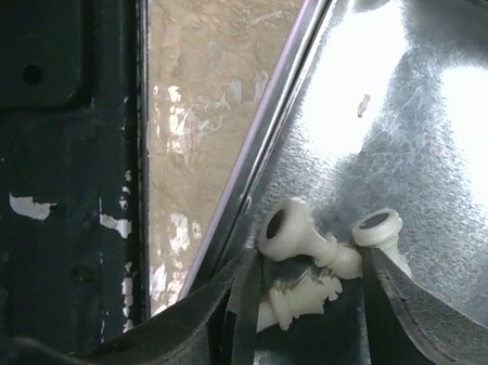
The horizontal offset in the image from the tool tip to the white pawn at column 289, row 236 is 0.6 cm to the left.
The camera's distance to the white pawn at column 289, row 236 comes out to 14.1 cm.
